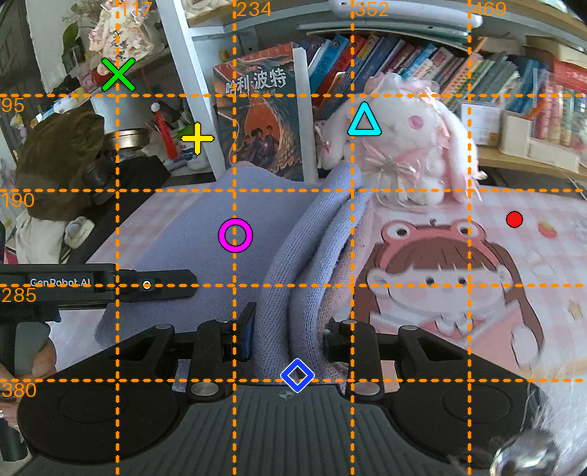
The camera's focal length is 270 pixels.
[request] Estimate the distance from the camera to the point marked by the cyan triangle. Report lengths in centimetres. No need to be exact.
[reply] 32 centimeters
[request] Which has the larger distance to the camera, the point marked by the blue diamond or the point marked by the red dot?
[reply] the point marked by the red dot
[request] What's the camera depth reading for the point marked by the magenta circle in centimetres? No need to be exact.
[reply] 17 centimeters
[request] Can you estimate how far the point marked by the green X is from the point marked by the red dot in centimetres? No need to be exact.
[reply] 84 centimeters
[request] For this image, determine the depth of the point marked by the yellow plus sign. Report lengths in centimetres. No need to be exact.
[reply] 55 centimeters
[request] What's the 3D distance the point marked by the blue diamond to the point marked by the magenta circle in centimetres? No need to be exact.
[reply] 10 centimeters
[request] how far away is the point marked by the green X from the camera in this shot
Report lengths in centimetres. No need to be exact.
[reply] 48 centimeters
